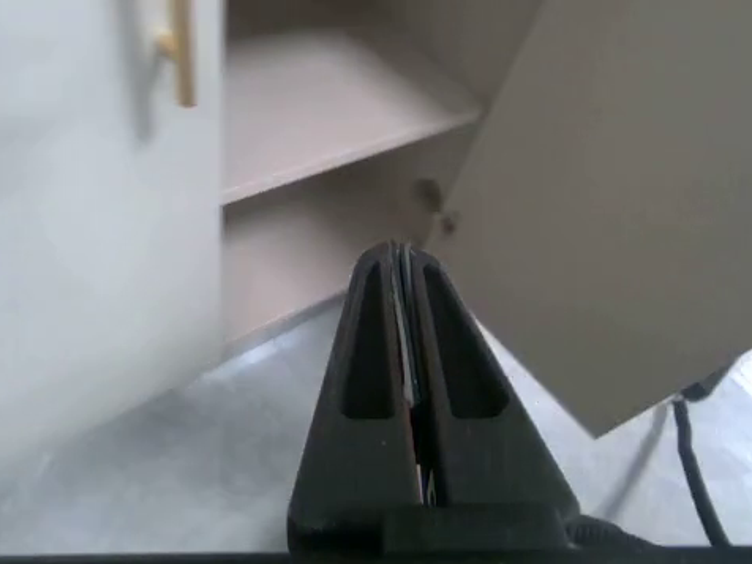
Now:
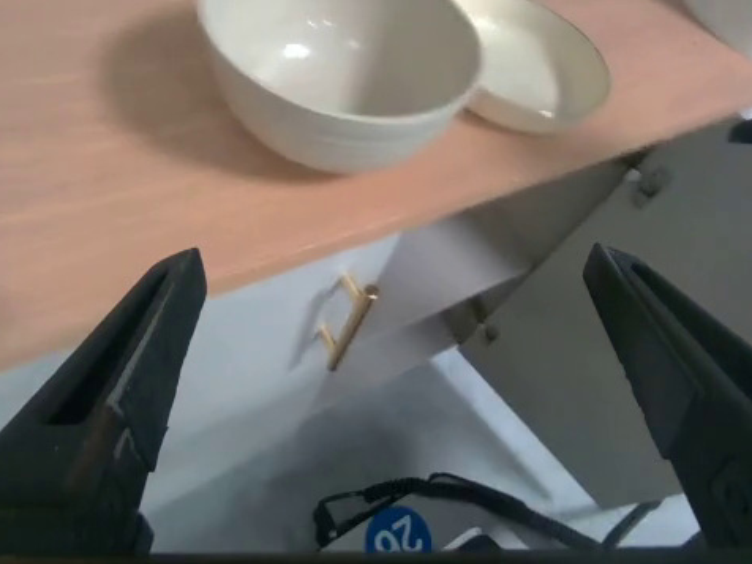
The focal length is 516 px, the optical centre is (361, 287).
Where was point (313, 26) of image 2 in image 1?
out of view
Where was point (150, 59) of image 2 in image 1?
out of view
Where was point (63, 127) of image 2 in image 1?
out of view
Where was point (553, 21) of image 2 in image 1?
out of view
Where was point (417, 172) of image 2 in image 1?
out of view
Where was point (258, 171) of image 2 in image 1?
out of view
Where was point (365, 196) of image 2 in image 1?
out of view
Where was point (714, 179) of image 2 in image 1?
out of view
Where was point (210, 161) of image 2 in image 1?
out of view
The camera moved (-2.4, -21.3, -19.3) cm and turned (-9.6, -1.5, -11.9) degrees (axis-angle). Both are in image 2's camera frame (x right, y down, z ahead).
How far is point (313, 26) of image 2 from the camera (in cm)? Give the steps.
Match in image 1: out of view, so can't triangulate
Depth by eye: about 27.0 cm
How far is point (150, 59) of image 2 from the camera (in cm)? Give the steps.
Match in image 1: out of view, so can't triangulate
Depth by eye: about 27.9 cm
